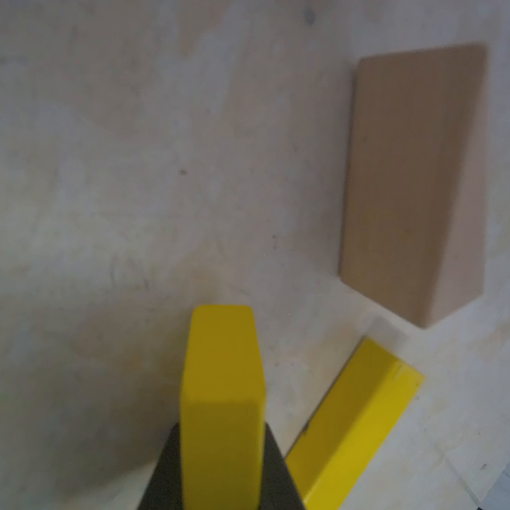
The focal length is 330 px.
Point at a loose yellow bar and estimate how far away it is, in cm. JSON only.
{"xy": [354, 417], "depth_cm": 11.5}
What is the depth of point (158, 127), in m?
0.061
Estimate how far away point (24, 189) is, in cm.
5.4
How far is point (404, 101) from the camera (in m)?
0.071
